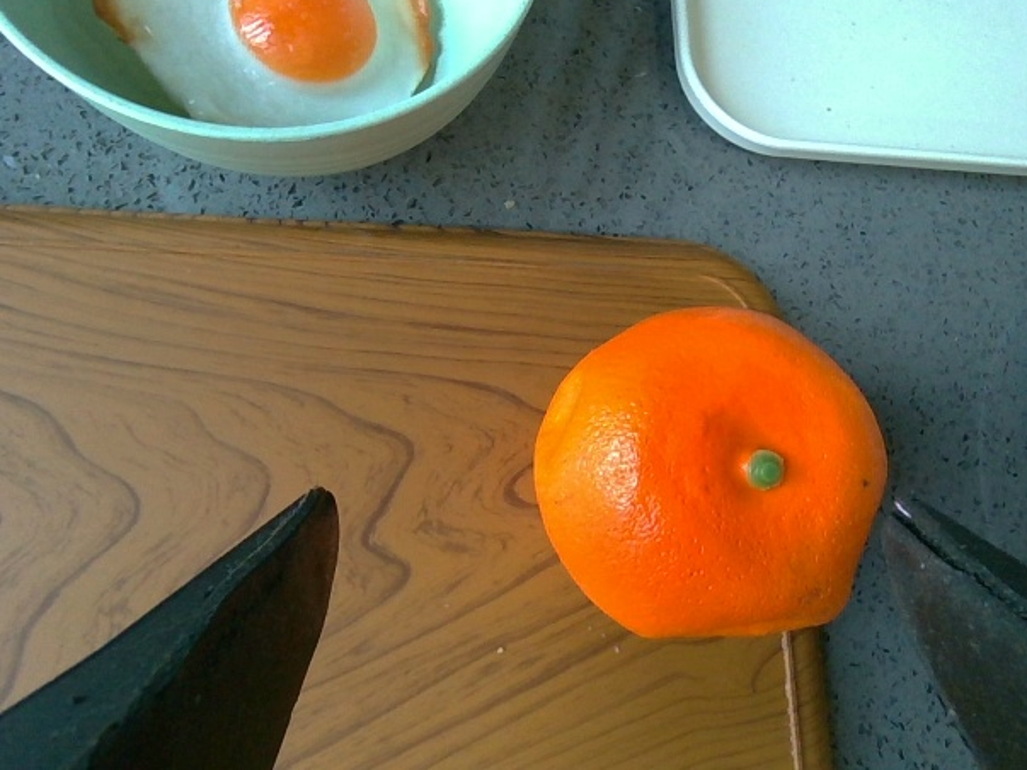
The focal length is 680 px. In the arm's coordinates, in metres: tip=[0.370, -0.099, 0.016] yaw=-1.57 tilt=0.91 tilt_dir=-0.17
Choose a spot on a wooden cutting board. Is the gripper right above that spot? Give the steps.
Wooden cutting board: at (201, 370)
Going straight down, the gripper lands at: (504, 564)
Offset right in the picture ≈ -0.082 m
Offset up in the picture ≈ 0.045 m
Picture right, in the arm's axes = (cos(yaw), sin(yaw)) = (cos(-1.57), sin(-1.57)) = (0.001, -1.000)
Picture up, in the arm's axes = (-sin(yaw), cos(yaw)) = (1.000, 0.001)
Move = offset right × picture right + offset up × picture up = -0.082 × (0.001, -1.000) + 0.045 × (1.000, 0.001) = (0.045, 0.082) m
New position = tip + move = (0.370, -0.099) + (0.045, 0.082) = (0.415, -0.017) m
Distance to move = √(0.045² + 0.082²) = 0.094 m
Lined up (within 0.02 m)? 0.094 ≥ 0.02, so no
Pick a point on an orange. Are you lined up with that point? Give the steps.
Orange: at (709, 453)
Going straight down, the gripper lands at: (504, 564)
Offset right in the picture ≈ 0.026 m
Offset up in the picture ≈ 0.015 m
Picture right, in the arm's axes = (cos(yaw), sin(yaw)) = (cos(-1.57), sin(-1.57)) = (0.001, -1.000)
Picture up, in the arm's axes = (-sin(yaw), cos(yaw)) = (1.000, 0.001)
Move = offset right × picture right + offset up × picture up = 0.026 × (0.001, -1.000) + 0.015 × (1.000, 0.001) = (0.015, -0.026) m
New position = tip + move = (0.370, -0.099) + (0.015, -0.026) = (0.385, -0.125) m
Distance to move = √(0.015² + (-0.026)²) = 0.030 m
Lined up (within 0.02 m)? 0.030 ≥ 0.02, so no
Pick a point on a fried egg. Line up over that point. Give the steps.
Fried egg: at (275, 38)
Going straight down, the gripper lands at: (504, 564)
Offset right in the picture ≈ -0.073 m
Offset up in the picture ≈ 0.131 m
Picture right, in the arm's axes = (cos(yaw), sin(yaw)) = (cos(-1.57), sin(-1.57)) = (0.001, -1.000)
Picture up, in the arm's axes = (-sin(yaw), cos(yaw)) = (1.000, 0.001)
Move = offset right × picture right + offset up × picture up = -0.073 × (0.001, -1.000) + 0.131 × (1.000, 0.001) = (0.131, 0.073) m
New position = tip + move = (0.370, -0.099) + (0.131, 0.073) = (0.501, -0.026) m
Distance to move = √(0.131² + 0.073²) = 0.150 m
Already lined up (within 0.02 m)? 0.150 ≥ 0.02, so no
